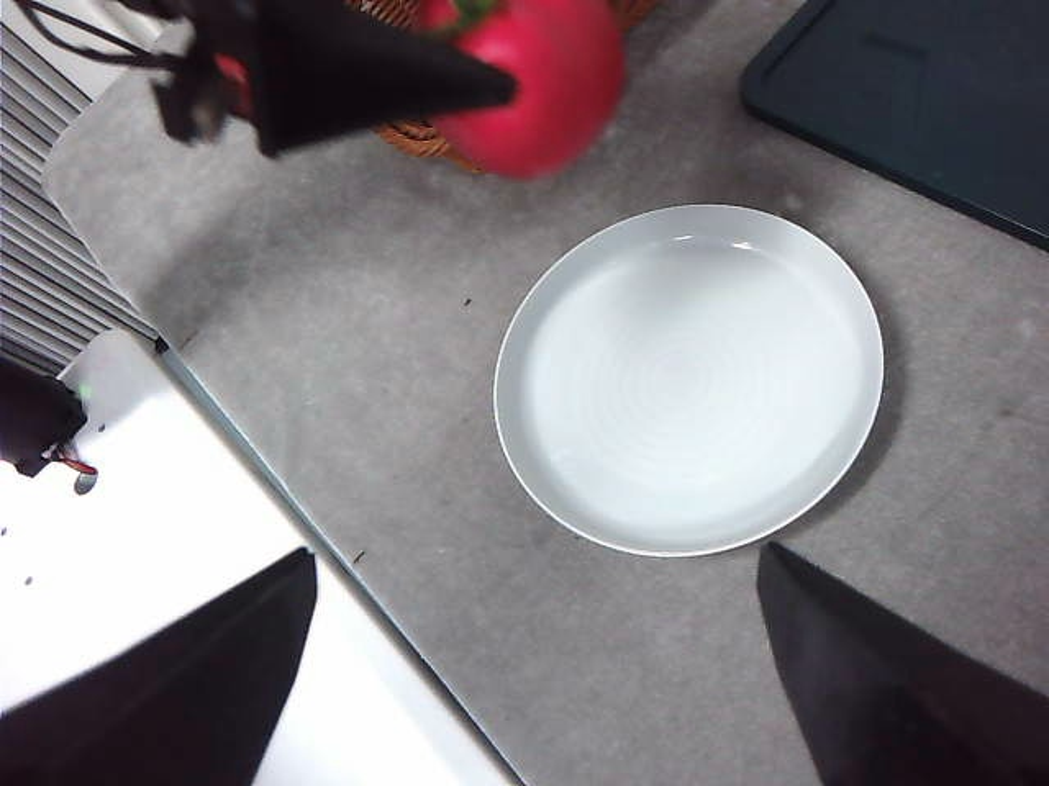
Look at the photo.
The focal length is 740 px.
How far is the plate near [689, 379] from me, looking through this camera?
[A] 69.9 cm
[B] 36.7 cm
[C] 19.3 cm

B

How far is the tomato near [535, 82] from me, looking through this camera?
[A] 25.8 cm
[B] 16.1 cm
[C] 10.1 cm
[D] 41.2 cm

A

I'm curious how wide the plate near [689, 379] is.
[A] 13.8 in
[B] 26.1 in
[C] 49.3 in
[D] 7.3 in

D

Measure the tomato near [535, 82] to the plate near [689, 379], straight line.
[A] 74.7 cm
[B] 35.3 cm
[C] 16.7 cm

C

